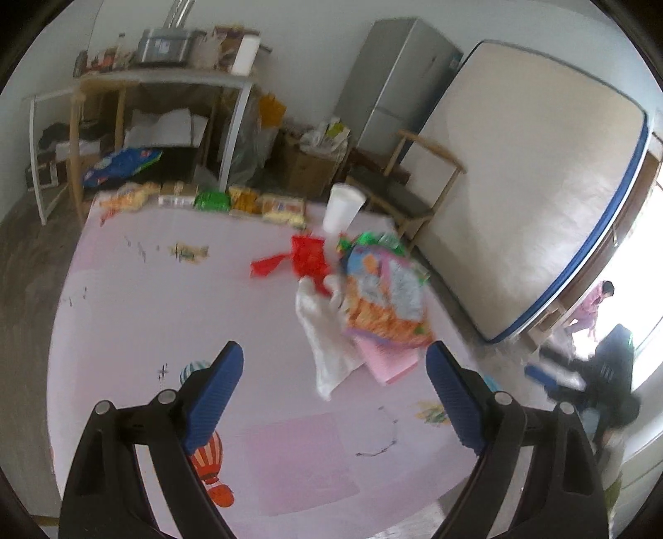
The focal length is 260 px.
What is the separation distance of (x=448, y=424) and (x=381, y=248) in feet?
0.992

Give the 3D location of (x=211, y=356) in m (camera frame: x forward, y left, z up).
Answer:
(0.244, 0.130, -0.085)

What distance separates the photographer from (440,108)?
1500 millimetres

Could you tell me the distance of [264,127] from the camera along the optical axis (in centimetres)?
153.2

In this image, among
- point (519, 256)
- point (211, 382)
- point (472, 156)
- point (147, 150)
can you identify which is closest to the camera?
point (211, 382)

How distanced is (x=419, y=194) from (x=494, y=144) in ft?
2.257

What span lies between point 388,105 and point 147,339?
203.1cm

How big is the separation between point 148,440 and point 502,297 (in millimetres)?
1511

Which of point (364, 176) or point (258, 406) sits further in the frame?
point (364, 176)

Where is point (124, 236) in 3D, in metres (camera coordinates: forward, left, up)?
(0.300, 0.331, 0.066)

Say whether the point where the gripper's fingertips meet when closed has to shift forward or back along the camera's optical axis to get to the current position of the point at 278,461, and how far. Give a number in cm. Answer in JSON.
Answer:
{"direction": "forward", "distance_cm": 5.8}

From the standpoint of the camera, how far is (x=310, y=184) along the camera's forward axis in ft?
5.652

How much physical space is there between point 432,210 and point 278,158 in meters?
1.218

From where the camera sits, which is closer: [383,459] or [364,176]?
[383,459]

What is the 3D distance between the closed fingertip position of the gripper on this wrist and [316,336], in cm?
15.6

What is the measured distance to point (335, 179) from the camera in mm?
1824

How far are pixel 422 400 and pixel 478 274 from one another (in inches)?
50.09

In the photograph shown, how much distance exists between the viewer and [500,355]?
120.7 cm

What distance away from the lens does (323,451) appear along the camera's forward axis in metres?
0.211

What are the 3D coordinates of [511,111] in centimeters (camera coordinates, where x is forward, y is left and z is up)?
(103.1, -113.3, 104.9)

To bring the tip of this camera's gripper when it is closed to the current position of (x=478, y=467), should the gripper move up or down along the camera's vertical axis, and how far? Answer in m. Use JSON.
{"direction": "down", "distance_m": 0.019}

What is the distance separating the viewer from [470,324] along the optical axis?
1.319 meters

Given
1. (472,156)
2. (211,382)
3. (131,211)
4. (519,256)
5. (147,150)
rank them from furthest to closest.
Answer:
1. (472,156)
2. (519,256)
3. (147,150)
4. (131,211)
5. (211,382)

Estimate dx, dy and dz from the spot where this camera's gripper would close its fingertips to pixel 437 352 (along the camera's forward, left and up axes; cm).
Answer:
(-2.9, -4.7, 0.2)

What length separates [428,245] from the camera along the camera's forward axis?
1634 millimetres

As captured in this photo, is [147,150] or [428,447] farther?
[147,150]

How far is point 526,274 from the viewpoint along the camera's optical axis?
1.060m
